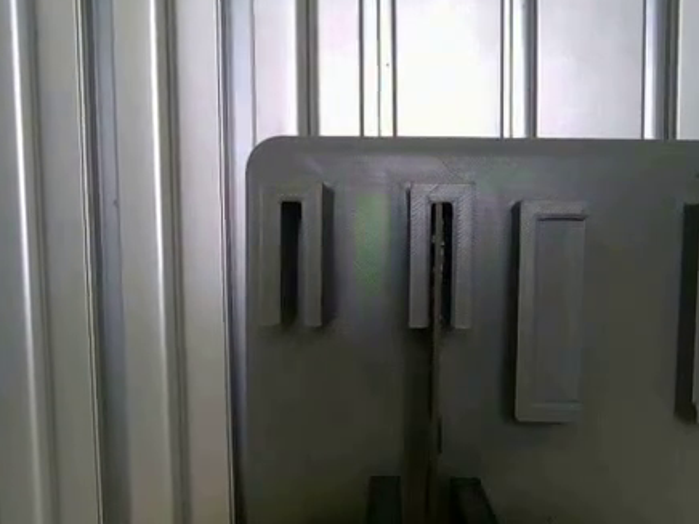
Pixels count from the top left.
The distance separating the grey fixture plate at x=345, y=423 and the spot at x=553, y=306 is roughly 2.6 in.
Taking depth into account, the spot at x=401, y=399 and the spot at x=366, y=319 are 1.0 in apart.
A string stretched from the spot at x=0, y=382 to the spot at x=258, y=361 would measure 3.1 in.
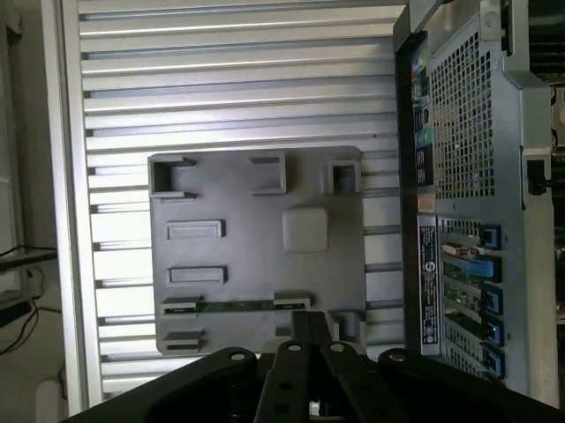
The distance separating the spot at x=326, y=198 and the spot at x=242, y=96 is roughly 5.4 in.
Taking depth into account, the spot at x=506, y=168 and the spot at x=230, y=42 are 11.4 in apart.
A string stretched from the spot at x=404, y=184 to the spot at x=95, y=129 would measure 12.8 in.
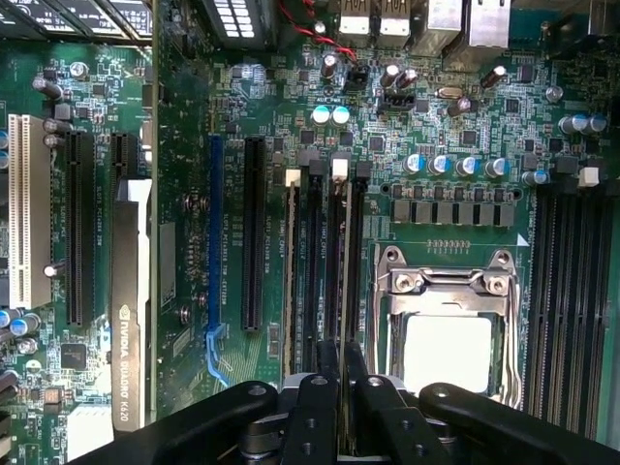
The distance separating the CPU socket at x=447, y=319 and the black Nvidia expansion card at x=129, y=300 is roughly 5.5 in.
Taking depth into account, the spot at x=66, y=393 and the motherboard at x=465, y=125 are 9.3 in apart.
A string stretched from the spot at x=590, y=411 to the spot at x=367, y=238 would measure 5.8 in.
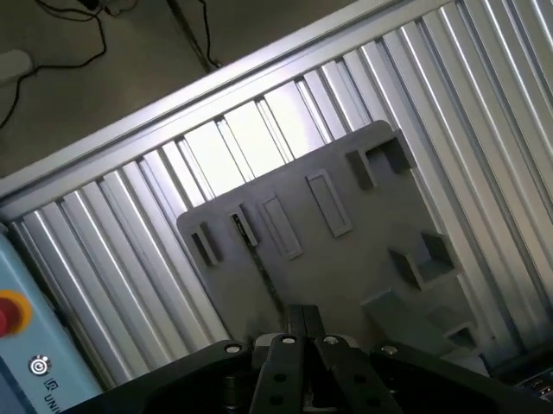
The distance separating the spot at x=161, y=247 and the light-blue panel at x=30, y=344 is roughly 4.8 in.
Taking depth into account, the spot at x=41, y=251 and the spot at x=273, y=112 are 9.6 in apart.
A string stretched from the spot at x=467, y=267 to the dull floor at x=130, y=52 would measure 47.1 in.
